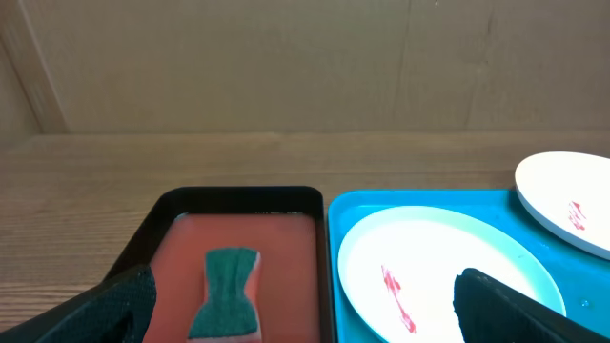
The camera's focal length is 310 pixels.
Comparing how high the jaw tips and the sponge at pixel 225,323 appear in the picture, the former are higher.
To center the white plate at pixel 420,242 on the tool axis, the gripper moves 12 centimetres to the right and 14 centimetres down.
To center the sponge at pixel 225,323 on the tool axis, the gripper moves 6 centimetres to the left and 13 centimetres down.
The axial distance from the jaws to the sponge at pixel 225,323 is 9 centimetres.
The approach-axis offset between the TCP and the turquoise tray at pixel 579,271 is 16 centimetres.
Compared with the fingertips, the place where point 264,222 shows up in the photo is higher.
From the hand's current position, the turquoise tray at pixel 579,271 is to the right.
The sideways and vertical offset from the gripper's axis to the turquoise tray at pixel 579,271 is 27 centimetres to the right and 15 centimetres down.
